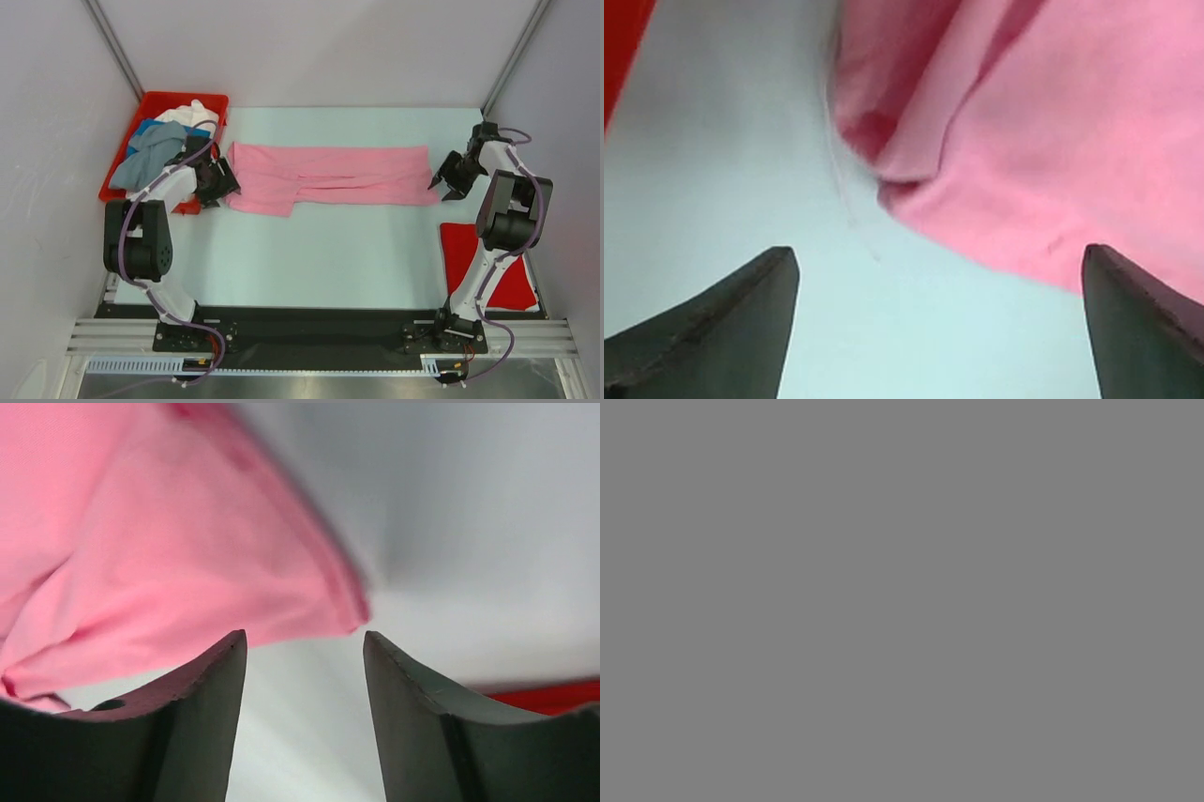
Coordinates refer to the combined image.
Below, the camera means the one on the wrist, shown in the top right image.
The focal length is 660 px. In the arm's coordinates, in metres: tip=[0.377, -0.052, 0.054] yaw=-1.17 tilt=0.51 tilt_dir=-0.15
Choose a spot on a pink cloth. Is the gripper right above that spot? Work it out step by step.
Pink cloth: pixel (1202, 66)
Going straight down, the gripper lands at: (907, 198)
Gap right in the picture ≈ 0.084 m
Gap up in the picture ≈ 0.031 m
Picture right, in the arm's axes = (cos(yaw), sin(yaw)) = (cos(-1.17), sin(-1.17)) = (0.390, -0.921)
Picture up, in the arm's axes = (-sin(yaw), cos(yaw)) = (0.921, 0.390)
Move = gap right × picture right + gap up × picture up = 0.084 × (0.390, -0.921) + 0.031 × (0.921, 0.390) = (0.061, -0.065) m
Goal = tip + move = (0.377, -0.052) + (0.061, -0.065) = (0.438, -0.117) m
Distance to move = √(0.061² + (-0.065)²) = 0.089 m
Lined up (within 0.02 m)? 0.089 ≥ 0.02, so no
